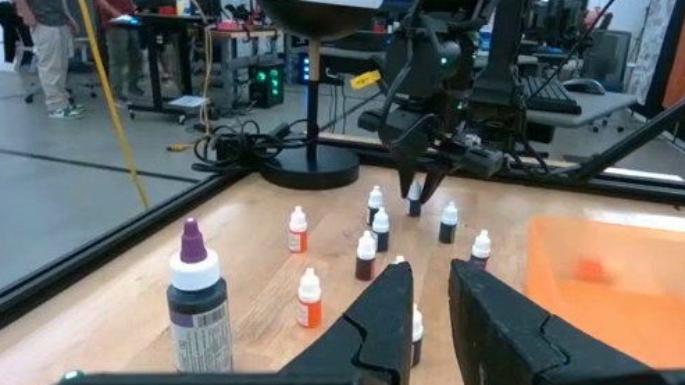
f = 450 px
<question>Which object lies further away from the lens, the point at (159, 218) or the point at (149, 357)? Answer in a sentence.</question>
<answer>In terms of distance to the camera, between the point at (159, 218) and the point at (149, 357) the larger belongs to the point at (159, 218).</answer>
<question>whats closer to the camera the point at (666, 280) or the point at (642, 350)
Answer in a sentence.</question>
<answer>The point at (666, 280) and the point at (642, 350) differ in depth, and the closer of them is the point at (642, 350).</answer>
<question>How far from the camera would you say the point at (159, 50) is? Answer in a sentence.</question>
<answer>Along the camera's viewing axis, the point at (159, 50) is 442.2 centimeters out.</answer>
